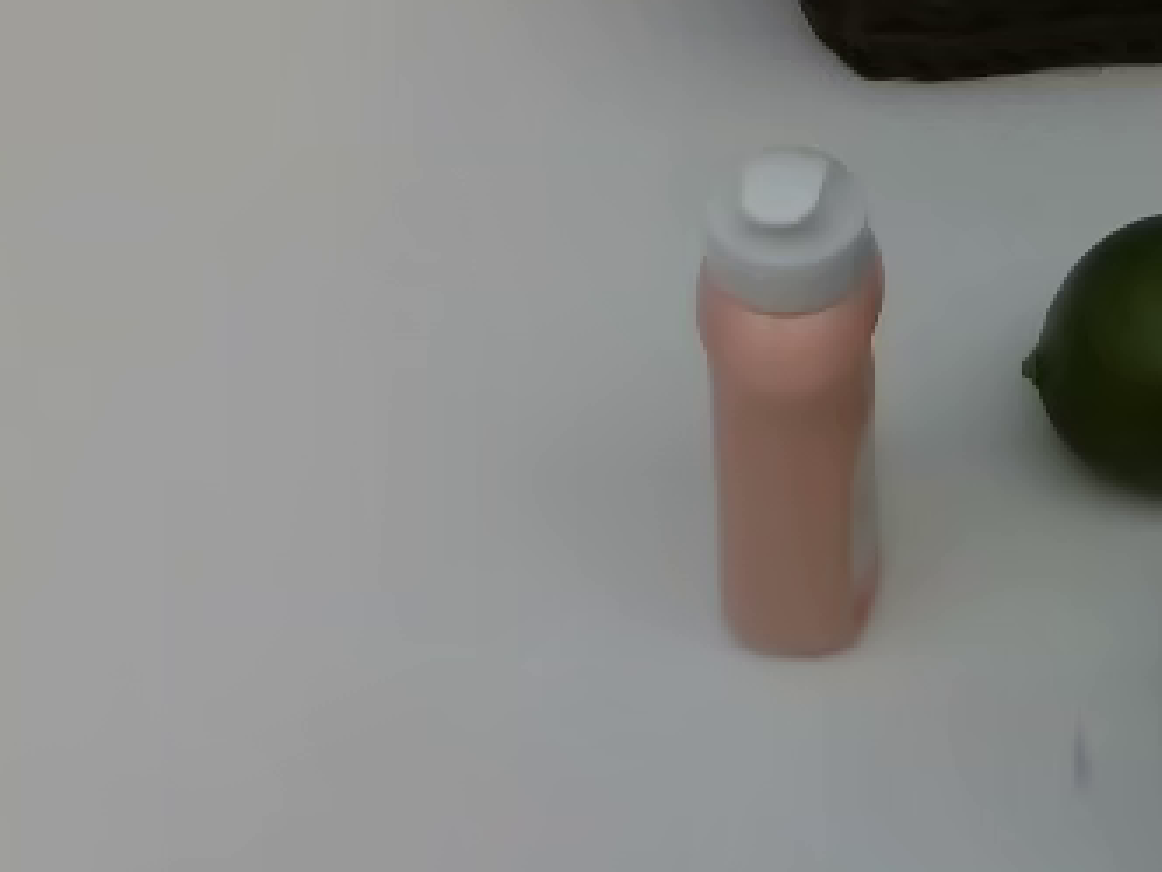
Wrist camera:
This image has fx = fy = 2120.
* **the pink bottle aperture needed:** 2.8cm
